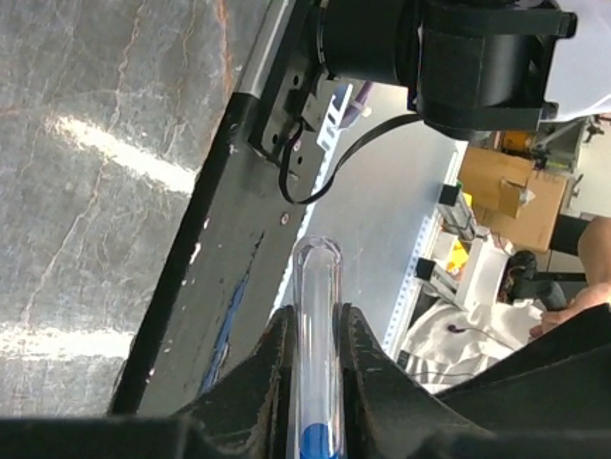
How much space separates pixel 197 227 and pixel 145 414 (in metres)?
0.113

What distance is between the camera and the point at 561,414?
0.607 ft

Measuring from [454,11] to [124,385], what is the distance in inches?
10.48

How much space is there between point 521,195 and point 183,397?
2.981m

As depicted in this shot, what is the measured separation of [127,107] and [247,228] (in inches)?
5.14

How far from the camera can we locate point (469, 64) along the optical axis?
28.8 cm

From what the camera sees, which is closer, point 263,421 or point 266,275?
point 263,421

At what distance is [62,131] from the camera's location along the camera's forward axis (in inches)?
8.84

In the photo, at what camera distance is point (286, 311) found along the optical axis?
0.422ft

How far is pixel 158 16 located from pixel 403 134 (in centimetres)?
37.5

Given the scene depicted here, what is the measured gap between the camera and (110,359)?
0.931 ft

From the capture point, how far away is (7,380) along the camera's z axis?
0.232 m

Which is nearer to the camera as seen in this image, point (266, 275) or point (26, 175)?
point (26, 175)

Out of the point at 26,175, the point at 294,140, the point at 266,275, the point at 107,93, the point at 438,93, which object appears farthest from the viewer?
the point at 266,275

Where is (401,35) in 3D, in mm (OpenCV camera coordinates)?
(57, -114, 324)

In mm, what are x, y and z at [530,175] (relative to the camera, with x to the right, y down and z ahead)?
(1295, -312, 3135)

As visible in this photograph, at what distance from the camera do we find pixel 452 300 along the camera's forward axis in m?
0.972

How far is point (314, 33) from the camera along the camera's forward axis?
34.4cm

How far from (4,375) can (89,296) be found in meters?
0.048

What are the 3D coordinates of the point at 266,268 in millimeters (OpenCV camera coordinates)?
(-27, 28, 395)

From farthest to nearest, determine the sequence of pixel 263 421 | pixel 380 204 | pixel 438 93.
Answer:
1. pixel 380 204
2. pixel 438 93
3. pixel 263 421

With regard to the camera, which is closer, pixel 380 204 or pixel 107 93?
pixel 107 93

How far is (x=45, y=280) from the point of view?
0.775ft
